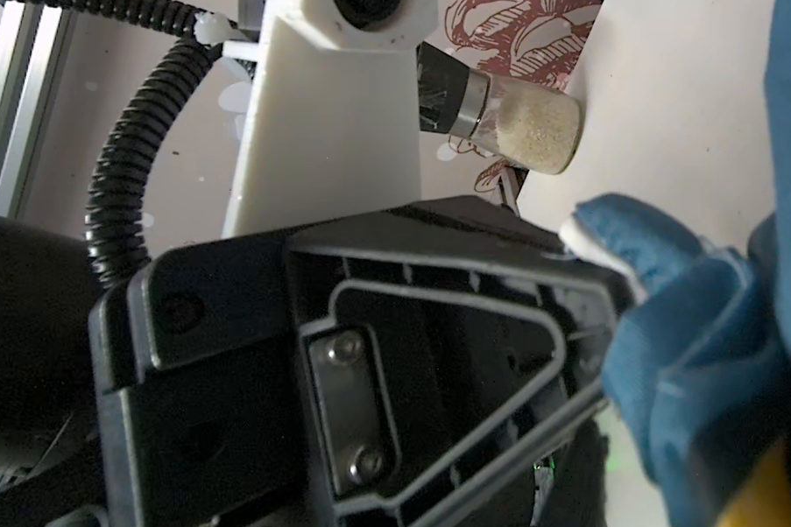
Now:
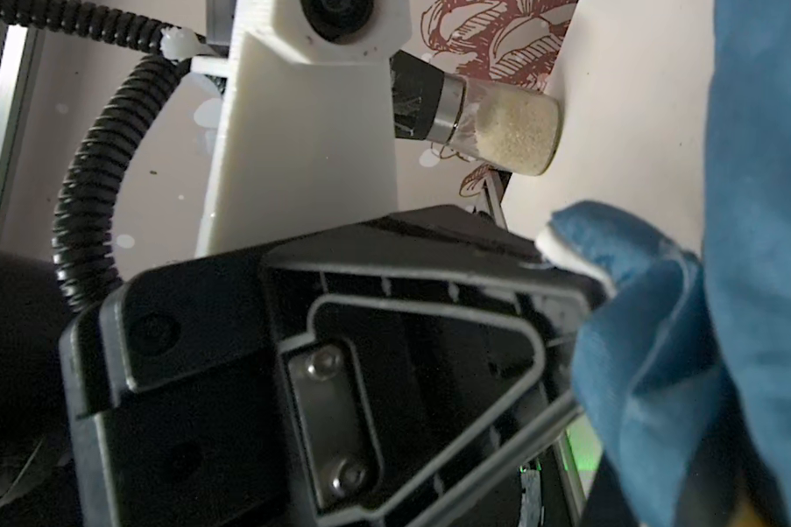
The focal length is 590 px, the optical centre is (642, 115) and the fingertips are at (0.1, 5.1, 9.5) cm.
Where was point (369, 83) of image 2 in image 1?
[395, 72]
